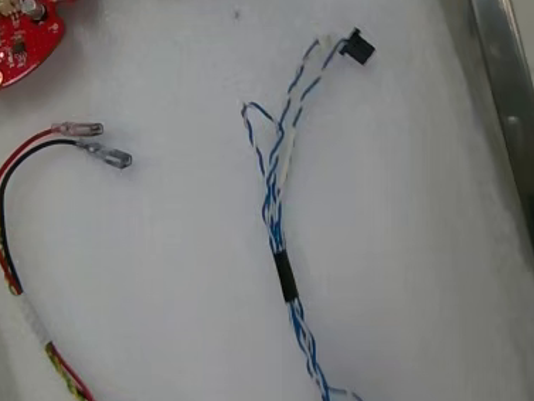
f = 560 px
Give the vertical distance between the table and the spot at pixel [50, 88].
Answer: It's 0 millimetres up.
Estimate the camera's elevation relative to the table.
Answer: It's 212 millimetres up.
